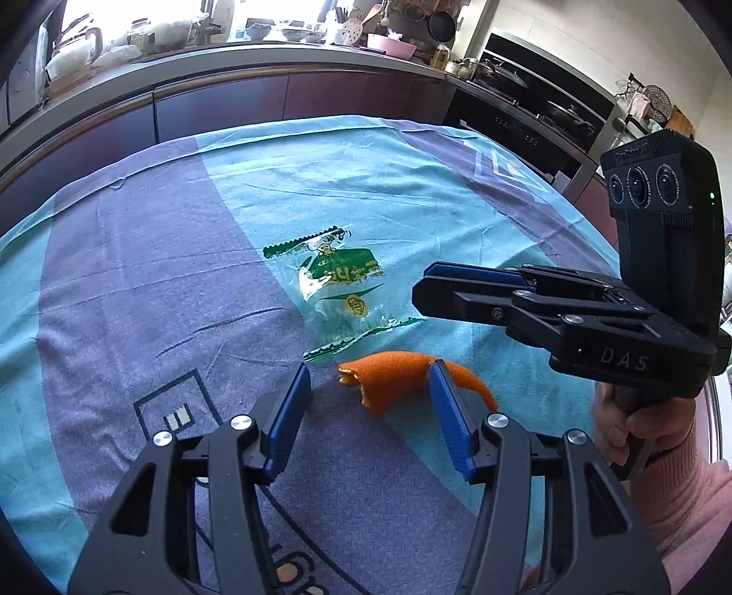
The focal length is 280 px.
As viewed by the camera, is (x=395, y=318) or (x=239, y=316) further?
(x=395, y=318)

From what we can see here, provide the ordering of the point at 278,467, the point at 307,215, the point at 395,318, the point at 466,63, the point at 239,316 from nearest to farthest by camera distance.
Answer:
the point at 278,467
the point at 239,316
the point at 395,318
the point at 307,215
the point at 466,63

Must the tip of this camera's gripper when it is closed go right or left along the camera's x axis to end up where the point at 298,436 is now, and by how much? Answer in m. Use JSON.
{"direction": "left", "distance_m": 0.031}

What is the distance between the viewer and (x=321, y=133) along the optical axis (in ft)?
0.96

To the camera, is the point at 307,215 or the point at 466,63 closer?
the point at 307,215

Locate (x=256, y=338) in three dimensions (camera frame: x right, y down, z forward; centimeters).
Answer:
(-5.7, 2.2, 13.3)

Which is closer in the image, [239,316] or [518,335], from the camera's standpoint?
[518,335]

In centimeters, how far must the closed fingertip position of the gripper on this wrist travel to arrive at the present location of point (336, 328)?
2.6

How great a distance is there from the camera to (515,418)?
0.465 ft

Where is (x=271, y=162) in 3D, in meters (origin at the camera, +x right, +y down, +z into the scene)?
(-0.093, -0.126, 0.234)

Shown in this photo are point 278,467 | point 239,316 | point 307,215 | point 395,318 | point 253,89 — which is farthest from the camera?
point 253,89

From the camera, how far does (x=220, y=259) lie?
15.6cm

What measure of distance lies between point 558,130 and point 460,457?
5.459 ft

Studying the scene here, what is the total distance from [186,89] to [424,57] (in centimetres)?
168.1

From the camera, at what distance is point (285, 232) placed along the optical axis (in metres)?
0.18

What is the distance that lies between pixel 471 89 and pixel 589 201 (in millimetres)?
854

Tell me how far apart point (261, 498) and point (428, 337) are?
0.405 ft

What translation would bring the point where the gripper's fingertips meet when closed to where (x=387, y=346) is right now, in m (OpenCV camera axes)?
(0.010, -0.007, 0.021)

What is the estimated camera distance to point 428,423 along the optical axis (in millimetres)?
129

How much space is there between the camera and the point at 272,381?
0.12m

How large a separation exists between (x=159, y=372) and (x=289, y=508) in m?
0.09

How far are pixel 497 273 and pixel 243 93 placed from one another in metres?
0.65

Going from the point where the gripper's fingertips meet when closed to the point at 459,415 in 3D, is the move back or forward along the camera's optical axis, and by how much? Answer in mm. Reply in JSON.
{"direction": "back", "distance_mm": 48}

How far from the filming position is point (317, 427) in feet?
0.38

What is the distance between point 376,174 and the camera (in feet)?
0.86

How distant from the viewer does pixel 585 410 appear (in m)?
0.15

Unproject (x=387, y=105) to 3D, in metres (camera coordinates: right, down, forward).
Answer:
(0.073, -0.772, 0.955)
